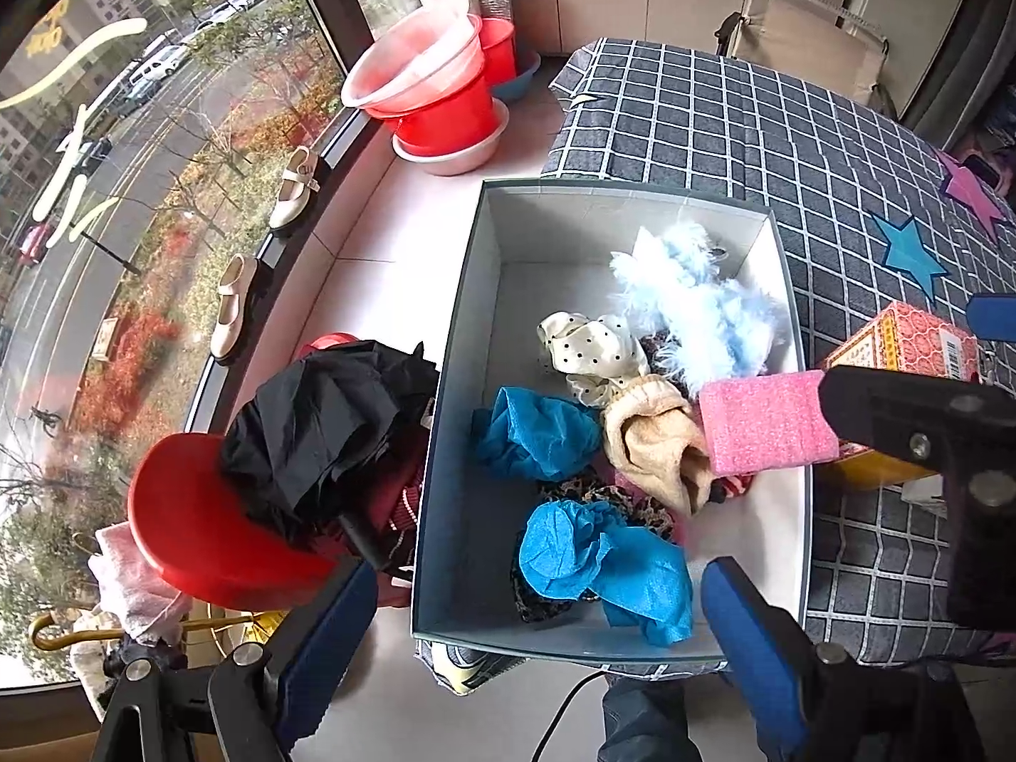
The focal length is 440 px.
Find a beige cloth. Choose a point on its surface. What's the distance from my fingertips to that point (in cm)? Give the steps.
Where the fingertips would meet: at (536, 558), depth: about 13.1 cm
Beige cloth: at (656, 434), depth: about 24.4 cm
Ahead = object depth - fingertip depth = 24.4 - 13.1 = 11.3 cm
Right of the fingertips: about 6.8 cm
Down from the fingertips: about -4.0 cm
Total distance = sqrt(ahead^2 + right^2 + down^2) = sqrt(11.3^2 + 6.8^2 + (-4.0)^2) = 13.8 cm
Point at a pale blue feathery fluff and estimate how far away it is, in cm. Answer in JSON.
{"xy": [698, 299], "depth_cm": 23.9}
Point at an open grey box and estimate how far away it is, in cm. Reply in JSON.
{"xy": [449, 384], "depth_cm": 23.5}
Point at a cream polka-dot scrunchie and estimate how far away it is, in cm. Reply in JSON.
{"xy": [595, 349], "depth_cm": 26.1}
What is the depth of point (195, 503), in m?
0.440
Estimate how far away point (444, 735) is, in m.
0.784
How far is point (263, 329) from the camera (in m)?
0.849
